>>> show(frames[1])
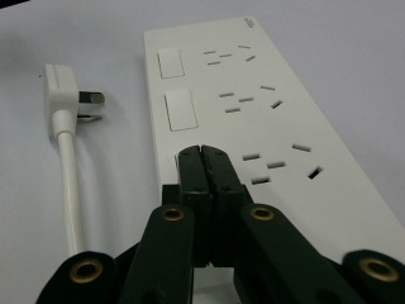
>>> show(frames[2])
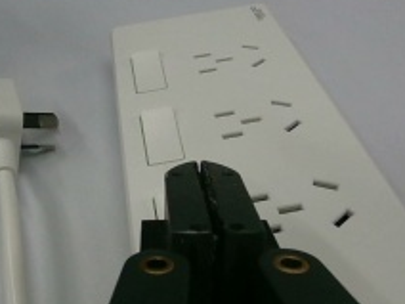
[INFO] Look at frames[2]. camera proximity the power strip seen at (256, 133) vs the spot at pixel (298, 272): the spot at pixel (298, 272)
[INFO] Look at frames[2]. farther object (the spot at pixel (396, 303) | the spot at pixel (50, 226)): the spot at pixel (50, 226)
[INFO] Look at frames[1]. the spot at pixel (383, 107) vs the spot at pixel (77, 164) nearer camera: the spot at pixel (77, 164)
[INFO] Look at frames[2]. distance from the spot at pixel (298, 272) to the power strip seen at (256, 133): 0.095 m
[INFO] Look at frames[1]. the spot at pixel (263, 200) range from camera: 0.111 m
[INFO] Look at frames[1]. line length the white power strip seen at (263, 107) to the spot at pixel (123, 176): 0.083 m
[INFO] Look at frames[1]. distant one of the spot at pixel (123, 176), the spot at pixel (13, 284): the spot at pixel (123, 176)
